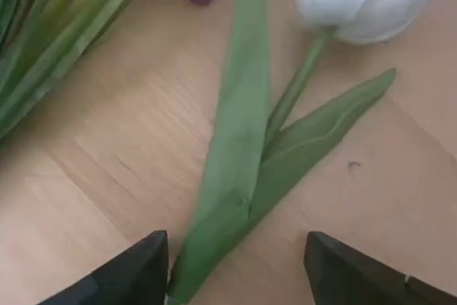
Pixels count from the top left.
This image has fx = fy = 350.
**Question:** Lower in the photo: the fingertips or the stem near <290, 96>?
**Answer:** the fingertips

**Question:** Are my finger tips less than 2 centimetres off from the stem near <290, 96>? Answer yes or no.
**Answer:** no

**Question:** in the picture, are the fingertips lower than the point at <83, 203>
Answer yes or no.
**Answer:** yes

